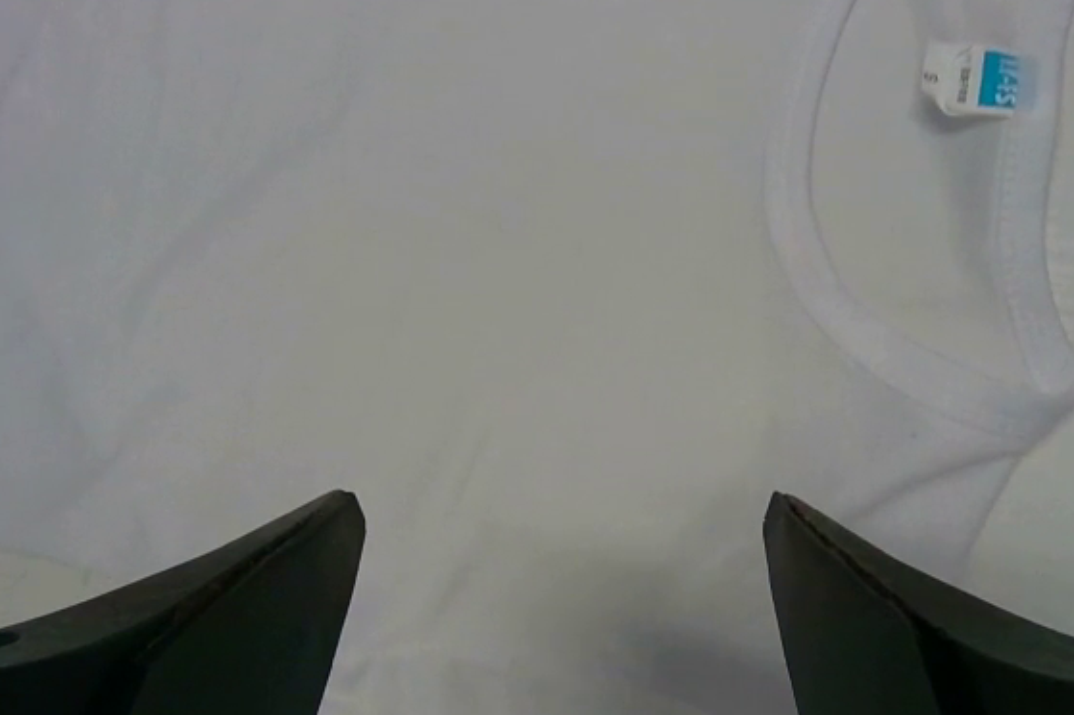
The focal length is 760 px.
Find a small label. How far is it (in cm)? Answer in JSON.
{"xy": [971, 79], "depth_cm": 22.4}
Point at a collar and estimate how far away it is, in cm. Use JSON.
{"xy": [882, 329], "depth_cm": 23.2}
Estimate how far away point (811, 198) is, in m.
0.238
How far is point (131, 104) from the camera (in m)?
0.322
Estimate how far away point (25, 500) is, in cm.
34.4
